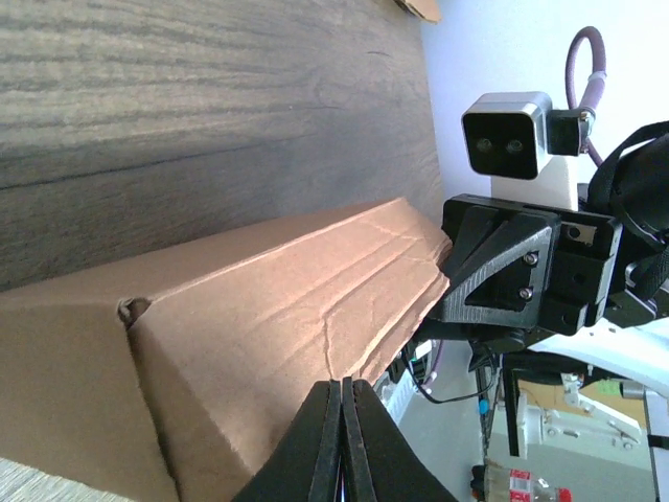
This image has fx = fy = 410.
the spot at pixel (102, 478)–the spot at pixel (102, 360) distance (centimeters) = 4.4
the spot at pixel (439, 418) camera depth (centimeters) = 58.6
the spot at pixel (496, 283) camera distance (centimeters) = 23.6
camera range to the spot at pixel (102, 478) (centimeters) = 11.0
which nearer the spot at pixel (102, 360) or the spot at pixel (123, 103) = spot at pixel (102, 360)
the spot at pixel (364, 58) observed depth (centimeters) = 42.1
